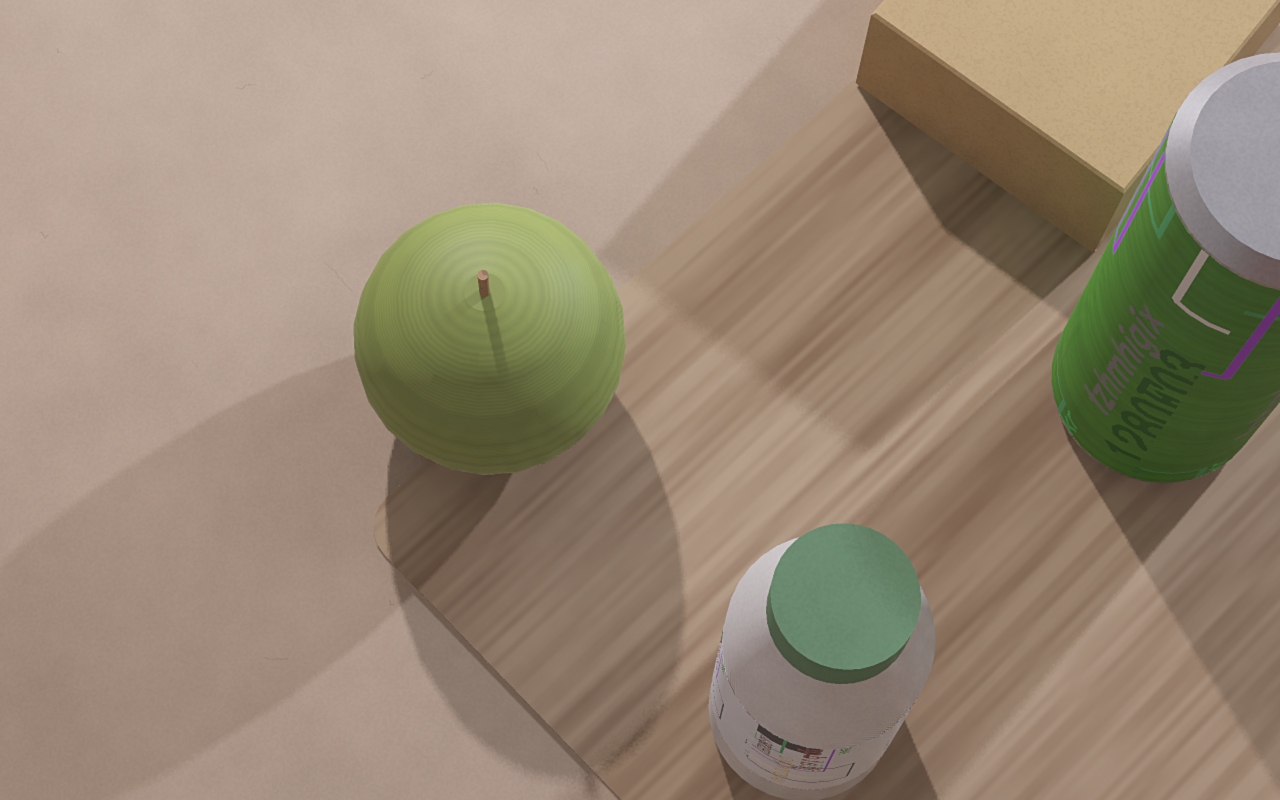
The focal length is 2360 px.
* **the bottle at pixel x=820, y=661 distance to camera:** 46 cm
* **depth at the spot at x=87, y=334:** 60 cm
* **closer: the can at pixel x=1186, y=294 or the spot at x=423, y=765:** the can at pixel x=1186, y=294
